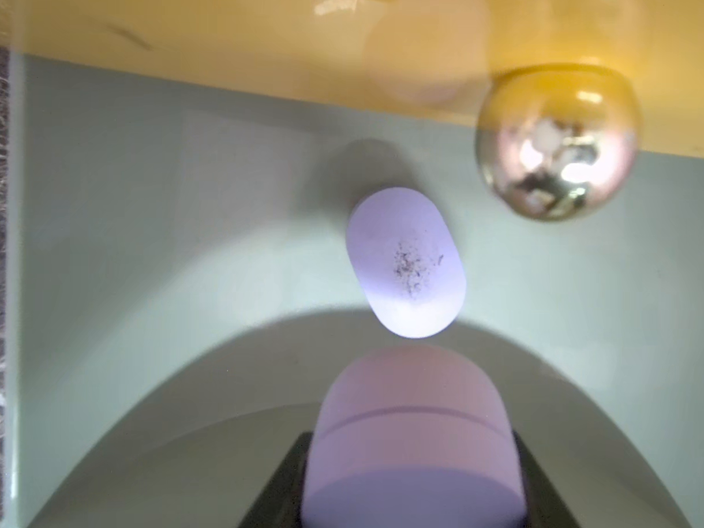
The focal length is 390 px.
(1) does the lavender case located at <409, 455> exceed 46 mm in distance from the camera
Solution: yes
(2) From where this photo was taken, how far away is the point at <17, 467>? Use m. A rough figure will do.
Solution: 0.12 m
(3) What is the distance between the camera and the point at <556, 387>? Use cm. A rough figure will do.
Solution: 16 cm
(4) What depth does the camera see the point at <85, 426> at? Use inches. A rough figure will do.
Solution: 5 in
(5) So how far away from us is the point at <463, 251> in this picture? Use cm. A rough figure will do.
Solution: 17 cm
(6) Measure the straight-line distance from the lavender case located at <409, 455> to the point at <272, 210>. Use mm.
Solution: 120 mm
